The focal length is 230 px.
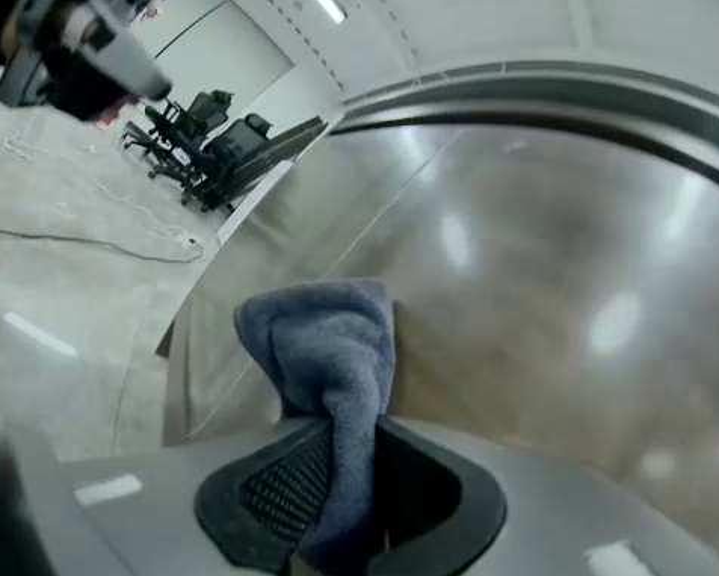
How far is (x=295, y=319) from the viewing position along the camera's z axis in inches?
4.41

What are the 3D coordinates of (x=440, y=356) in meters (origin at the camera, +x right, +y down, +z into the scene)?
(0.038, 0.031, 0.099)

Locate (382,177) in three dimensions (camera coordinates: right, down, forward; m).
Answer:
(0.024, -0.111, 0.219)

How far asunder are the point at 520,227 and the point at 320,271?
0.481 feet

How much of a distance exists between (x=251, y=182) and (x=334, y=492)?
279.3cm

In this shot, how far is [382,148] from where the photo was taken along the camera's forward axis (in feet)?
0.850

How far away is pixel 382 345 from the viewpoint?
0.109m

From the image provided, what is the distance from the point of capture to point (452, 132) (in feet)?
0.649

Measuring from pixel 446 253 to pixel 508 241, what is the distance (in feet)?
0.115

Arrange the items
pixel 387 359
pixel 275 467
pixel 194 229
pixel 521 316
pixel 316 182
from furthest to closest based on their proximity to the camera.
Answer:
pixel 194 229 > pixel 316 182 > pixel 387 359 > pixel 521 316 > pixel 275 467

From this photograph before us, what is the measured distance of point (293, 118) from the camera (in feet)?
10.096

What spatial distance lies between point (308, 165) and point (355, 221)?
26.6 cm

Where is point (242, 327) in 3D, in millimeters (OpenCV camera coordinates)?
(-63, 20, 113)

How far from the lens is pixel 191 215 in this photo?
1.496m

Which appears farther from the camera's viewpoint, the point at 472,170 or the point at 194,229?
the point at 194,229

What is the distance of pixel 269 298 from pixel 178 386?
0.297 metres

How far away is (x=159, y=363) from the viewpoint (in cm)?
43.2

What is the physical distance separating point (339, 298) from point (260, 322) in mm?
43

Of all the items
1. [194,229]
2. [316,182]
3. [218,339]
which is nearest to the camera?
[218,339]

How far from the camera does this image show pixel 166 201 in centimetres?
127.4

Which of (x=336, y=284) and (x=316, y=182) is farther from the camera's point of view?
(x=316, y=182)

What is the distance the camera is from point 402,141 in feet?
0.794

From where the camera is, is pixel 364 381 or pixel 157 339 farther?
pixel 157 339
